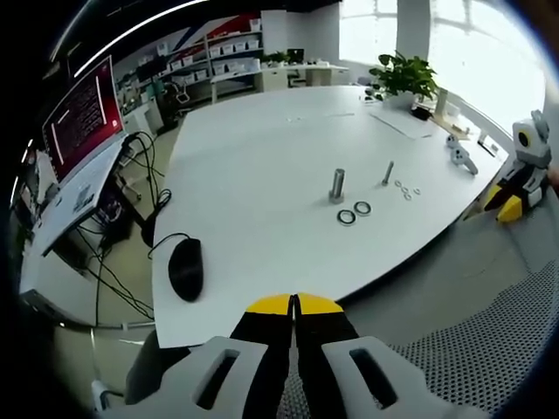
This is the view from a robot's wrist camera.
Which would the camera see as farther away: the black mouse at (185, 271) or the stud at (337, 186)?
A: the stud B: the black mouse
A

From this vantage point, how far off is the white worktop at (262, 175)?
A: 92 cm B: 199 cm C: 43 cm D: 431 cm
C

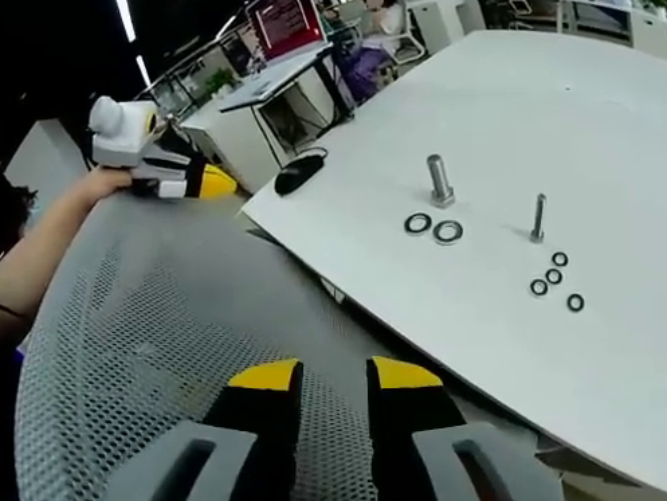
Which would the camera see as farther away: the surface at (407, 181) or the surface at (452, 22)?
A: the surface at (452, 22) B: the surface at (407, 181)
A

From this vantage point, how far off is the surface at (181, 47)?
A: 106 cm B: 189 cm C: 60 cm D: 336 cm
D

